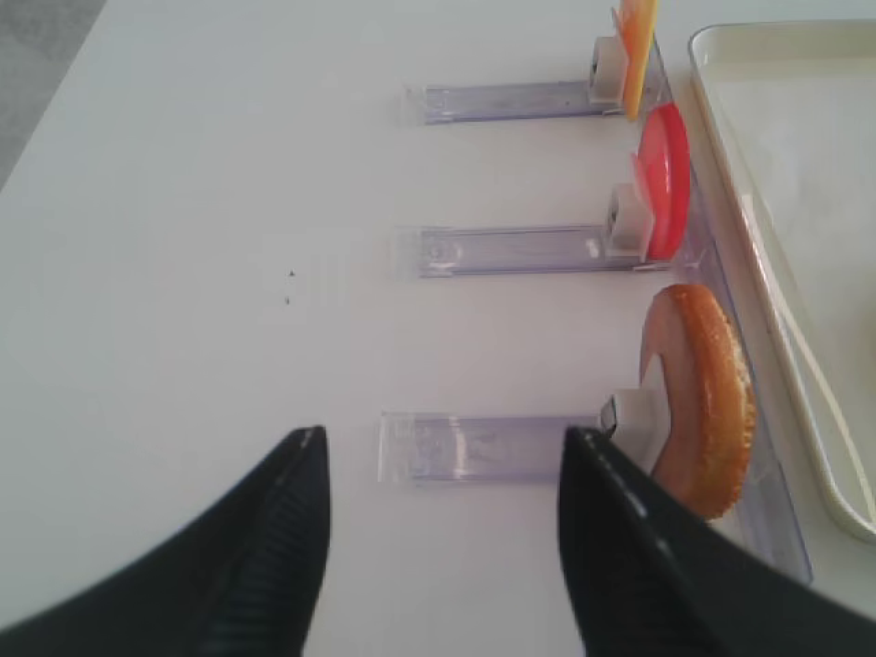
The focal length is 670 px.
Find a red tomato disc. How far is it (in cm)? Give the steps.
Position in the image: (664, 153)
Edge pixels: (663, 106), (663, 259)
Size in pixels = 259 - 106 = 153 px
Physical size ≈ 8.0 cm
Depth = focal length * physical size / size in pixels = 670 * 8.0 / 153 = 35.0 cm
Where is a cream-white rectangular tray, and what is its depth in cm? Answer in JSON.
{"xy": [786, 89], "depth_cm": 46.7}
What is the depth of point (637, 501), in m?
0.091
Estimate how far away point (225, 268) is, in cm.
40.9
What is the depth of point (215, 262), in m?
0.413
